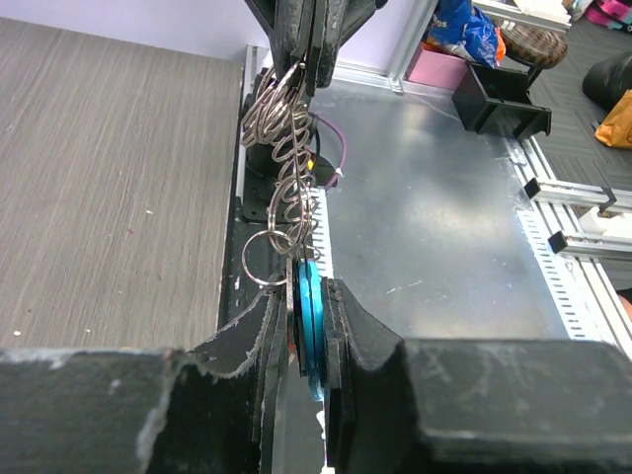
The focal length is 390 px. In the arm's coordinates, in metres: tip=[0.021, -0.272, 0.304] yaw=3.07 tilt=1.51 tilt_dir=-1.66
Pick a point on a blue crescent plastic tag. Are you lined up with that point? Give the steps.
Blue crescent plastic tag: at (309, 326)
Spot straight below the gripper: (248, 427)
Offset right in the image ≈ -0.005 m, after correcting for the viewing angle (in raw pixels, the point is right of the landing spot)
Offset up in the image ≈ -0.028 m, after correcting for the viewing angle (in raw pixels, the point is above the landing spot)
Image right, in the arm's axes = (cos(yaw), sin(yaw)) = (cos(3.07), sin(3.07)) = (-0.997, 0.072)
Image up, in the arm's axes = (-sin(yaw), cos(yaw)) = (-0.072, -0.997)
Move = offset right × image right + offset up × image up = -0.005 × (-0.997, 0.072) + (-0.028) × (-0.072, -0.997) = (0.007, 0.028) m
New position = tip + move = (0.021, -0.272) + (0.007, 0.028) = (0.028, -0.244) m
Length of the move = √(0.007² + 0.028²) = 0.029 m
Lined up (within 0.02 m)? 0.029 ≥ 0.02, so no
